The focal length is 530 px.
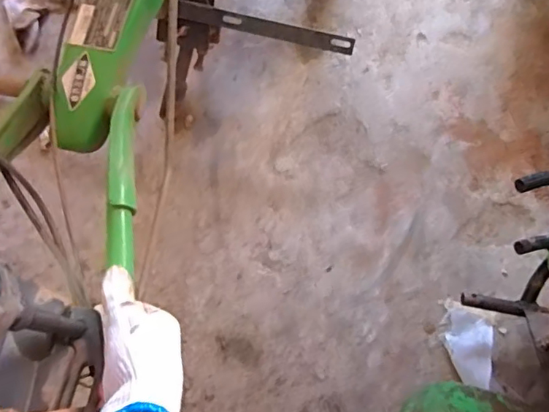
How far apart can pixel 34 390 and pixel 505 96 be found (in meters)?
0.887

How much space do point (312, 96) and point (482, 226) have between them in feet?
1.278

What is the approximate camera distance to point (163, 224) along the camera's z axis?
0.954 m

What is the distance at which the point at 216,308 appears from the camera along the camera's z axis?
0.910 m

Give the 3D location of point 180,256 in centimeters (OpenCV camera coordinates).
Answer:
(-16.2, 8.5, 93.8)

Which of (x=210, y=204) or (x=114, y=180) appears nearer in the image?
(x=114, y=180)

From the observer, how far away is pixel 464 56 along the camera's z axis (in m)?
0.985

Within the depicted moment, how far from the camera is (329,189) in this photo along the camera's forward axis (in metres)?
0.945

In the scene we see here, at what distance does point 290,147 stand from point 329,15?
284mm

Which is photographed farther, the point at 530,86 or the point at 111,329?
the point at 530,86

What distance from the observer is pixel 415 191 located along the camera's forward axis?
0.934 metres

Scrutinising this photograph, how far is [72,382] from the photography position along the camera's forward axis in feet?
1.506

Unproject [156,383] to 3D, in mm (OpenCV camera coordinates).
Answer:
(-90, 135, 420)

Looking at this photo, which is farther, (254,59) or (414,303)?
(254,59)

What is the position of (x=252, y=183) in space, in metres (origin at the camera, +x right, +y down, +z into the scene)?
(-0.038, -0.042, 0.959)

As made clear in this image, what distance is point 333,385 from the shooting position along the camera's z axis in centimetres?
87.2

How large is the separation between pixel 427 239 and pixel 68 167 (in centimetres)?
65.2

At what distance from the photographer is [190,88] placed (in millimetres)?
998

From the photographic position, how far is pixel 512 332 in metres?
0.883

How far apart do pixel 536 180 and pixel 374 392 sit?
41.9 cm

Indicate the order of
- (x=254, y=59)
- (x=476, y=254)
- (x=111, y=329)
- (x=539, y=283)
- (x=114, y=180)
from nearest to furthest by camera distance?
(x=111, y=329), (x=114, y=180), (x=539, y=283), (x=476, y=254), (x=254, y=59)

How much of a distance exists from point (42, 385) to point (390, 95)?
764 mm

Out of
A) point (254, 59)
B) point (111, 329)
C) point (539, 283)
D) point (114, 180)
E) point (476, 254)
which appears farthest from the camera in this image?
point (254, 59)
